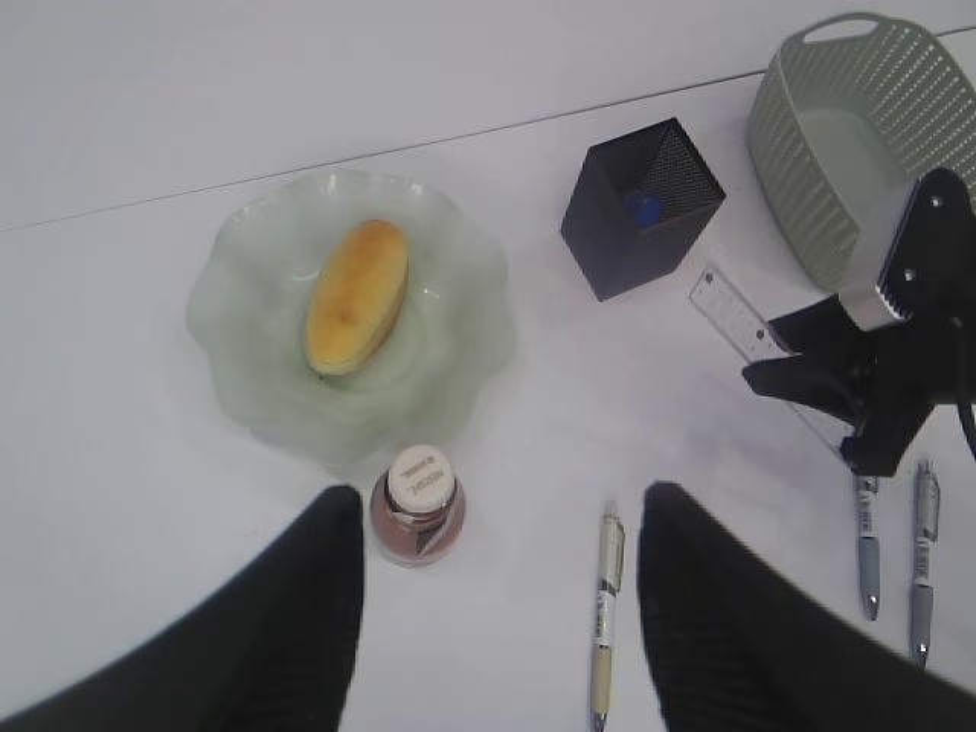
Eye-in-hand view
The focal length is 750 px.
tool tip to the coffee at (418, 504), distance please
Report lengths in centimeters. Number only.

24.4

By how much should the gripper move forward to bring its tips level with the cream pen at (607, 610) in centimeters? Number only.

29.8

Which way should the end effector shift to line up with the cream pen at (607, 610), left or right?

right

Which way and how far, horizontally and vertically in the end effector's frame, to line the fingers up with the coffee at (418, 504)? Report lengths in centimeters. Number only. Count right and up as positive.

[-3.7, -12.8]

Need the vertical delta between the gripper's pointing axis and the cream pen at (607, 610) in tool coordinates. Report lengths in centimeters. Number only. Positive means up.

-27.0

